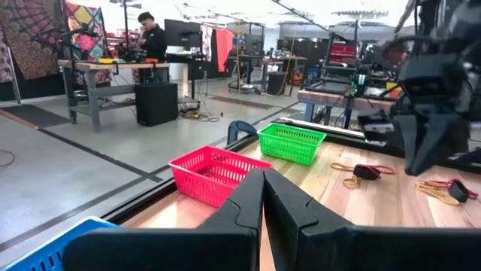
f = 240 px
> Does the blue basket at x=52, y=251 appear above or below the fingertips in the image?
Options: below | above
below
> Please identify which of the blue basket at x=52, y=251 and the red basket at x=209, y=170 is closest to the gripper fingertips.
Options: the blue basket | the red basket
the blue basket
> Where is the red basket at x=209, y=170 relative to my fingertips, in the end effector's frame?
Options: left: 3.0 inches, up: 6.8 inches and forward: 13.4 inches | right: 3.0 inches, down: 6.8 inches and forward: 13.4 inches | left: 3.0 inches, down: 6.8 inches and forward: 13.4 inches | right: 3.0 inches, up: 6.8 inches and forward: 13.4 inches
left: 3.0 inches, down: 6.8 inches and forward: 13.4 inches
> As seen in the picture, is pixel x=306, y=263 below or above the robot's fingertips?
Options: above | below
below
